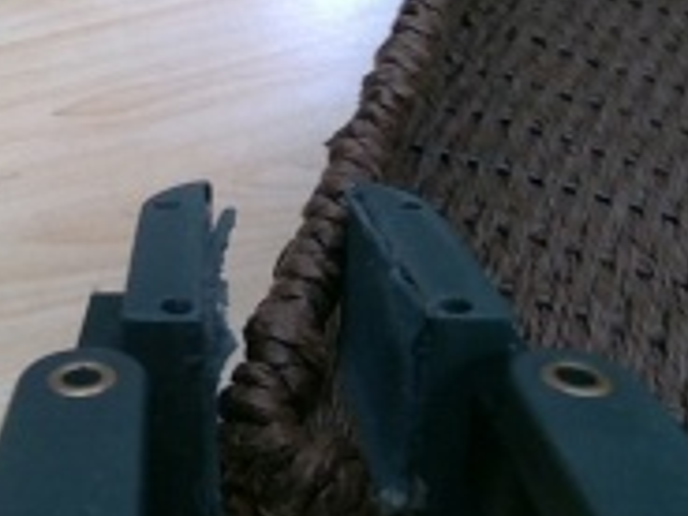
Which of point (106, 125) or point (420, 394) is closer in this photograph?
point (420, 394)

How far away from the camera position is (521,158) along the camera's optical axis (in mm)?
282

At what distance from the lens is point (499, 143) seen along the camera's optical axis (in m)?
0.284

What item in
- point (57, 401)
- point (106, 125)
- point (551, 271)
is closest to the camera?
point (57, 401)

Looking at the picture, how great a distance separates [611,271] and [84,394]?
0.218 metres

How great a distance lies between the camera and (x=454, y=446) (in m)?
0.084

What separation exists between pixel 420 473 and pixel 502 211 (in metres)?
0.190

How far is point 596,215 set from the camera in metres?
0.273

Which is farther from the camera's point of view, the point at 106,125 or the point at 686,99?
the point at 686,99

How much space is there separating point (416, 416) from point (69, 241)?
0.195m

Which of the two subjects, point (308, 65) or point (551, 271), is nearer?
point (551, 271)

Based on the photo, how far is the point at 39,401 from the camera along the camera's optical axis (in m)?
0.065

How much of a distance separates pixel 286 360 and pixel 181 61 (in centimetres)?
24.2

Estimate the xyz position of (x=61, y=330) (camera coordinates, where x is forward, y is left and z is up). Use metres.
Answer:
(0.233, 0.084, -0.022)

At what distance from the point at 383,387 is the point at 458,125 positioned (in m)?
0.207

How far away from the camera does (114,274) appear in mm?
247

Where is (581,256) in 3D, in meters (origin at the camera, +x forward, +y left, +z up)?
(0.262, -0.069, 0.001)

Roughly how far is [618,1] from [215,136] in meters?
0.176

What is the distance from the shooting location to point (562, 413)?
71mm

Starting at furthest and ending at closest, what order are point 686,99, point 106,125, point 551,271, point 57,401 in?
1. point 686,99
2. point 106,125
3. point 551,271
4. point 57,401

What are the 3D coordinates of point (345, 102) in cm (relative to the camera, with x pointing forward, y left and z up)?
(31.6, 0.0, 6.0)

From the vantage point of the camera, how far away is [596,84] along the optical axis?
31.3cm

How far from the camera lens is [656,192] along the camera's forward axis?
0.933 ft
